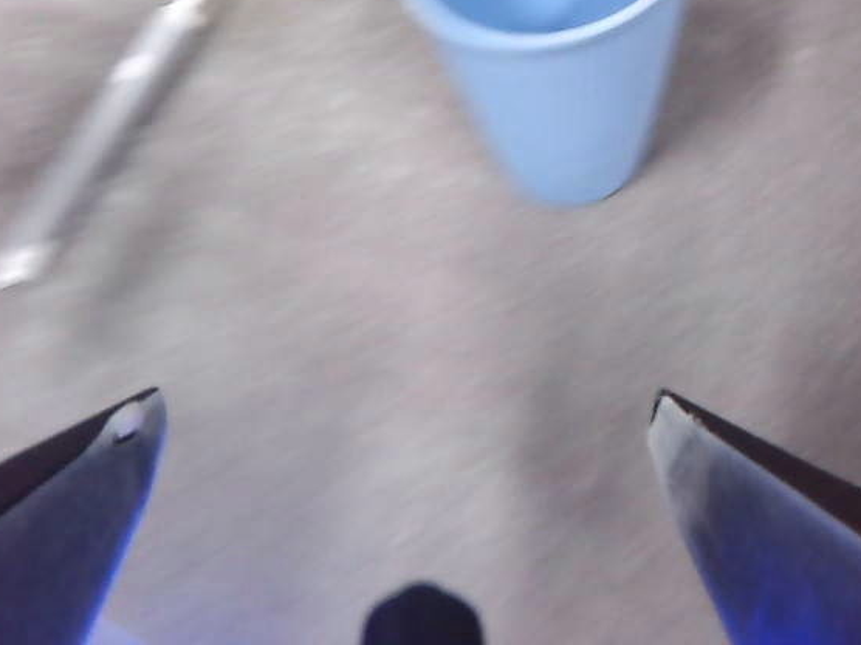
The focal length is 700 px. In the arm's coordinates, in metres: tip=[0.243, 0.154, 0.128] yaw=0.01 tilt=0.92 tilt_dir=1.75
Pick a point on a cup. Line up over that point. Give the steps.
Cup: at (548, 3)
Going straight down, the gripper lands at: (484, 526)
Error right in the picture ≈ 0.040 m
Error up in the picture ≈ 0.170 m
Picture right, in the arm's axes = (cos(yaw), sin(yaw)) = (cos(0.01), sin(0.01)) = (1.000, 0.010)
Picture up, in the arm's axes = (-sin(yaw), cos(yaw)) = (-0.010, 1.000)
Move = error right × picture right + error up × picture up = 0.040 × (1.000, 0.010) + 0.170 × (-0.010, 1.000) = (0.038, 0.170) m
New position = tip + move = (0.243, 0.154) + (0.038, 0.170) = (0.281, 0.324) m
Distance to move = √(0.038² + 0.170²) = 0.174 m
Lined up before the move (within 0.02 m)? 0.174 ≥ 0.02, so no
